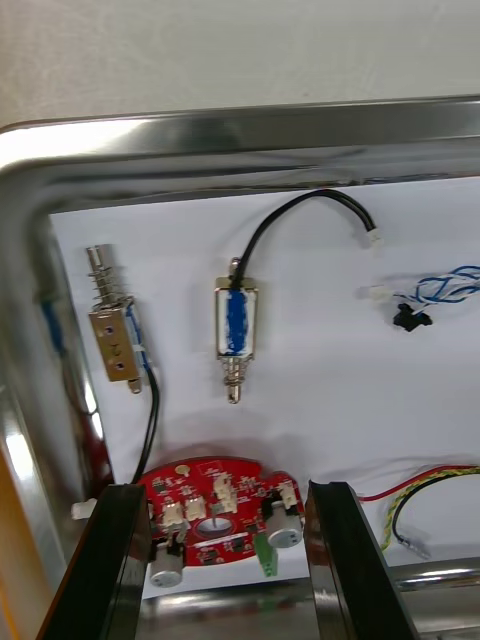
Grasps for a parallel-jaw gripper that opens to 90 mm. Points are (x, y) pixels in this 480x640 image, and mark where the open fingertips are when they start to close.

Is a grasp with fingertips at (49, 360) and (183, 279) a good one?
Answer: No

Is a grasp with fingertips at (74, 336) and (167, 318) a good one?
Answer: Yes

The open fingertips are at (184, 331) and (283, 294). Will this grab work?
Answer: Yes

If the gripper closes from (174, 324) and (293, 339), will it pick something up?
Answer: Yes

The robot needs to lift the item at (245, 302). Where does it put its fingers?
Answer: [[189, 332], [281, 329]]

